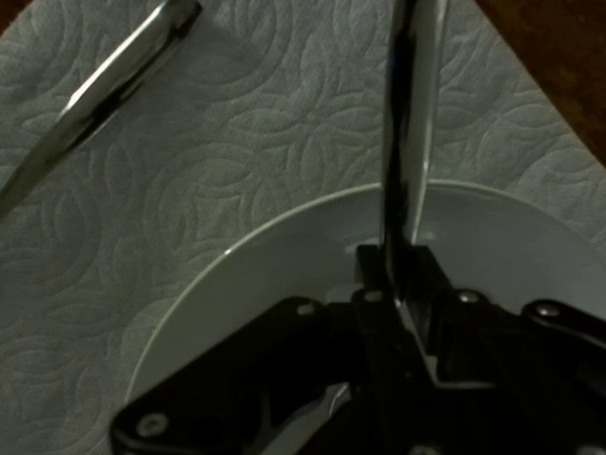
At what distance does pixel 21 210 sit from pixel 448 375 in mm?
158

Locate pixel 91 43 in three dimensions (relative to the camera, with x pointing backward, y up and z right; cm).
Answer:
(-16.8, 6.5, -7.4)

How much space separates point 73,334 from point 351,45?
0.157m

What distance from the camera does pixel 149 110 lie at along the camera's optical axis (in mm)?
175

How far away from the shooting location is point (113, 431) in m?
0.080

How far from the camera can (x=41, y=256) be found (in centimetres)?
18.2

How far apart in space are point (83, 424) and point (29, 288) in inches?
2.47

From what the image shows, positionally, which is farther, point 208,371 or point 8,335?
point 8,335

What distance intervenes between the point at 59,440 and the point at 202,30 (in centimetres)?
17.6

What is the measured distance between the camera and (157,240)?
186 mm

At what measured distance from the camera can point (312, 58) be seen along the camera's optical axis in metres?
0.179

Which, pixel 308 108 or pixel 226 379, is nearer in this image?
pixel 226 379

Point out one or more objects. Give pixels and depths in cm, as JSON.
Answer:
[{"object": "spoon", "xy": [412, 116], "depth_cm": 15.4}, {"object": "paper mat", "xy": [223, 161], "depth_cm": 18.3}, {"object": "plate", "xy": [275, 265], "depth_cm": 17.2}, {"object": "fork", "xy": [39, 163], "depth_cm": 17.2}]

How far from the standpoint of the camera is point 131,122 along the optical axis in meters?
0.175

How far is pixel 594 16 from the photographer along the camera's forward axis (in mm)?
190

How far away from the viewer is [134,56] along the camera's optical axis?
0.557ft

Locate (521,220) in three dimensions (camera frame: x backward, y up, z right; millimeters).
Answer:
(-177, 3, 81)
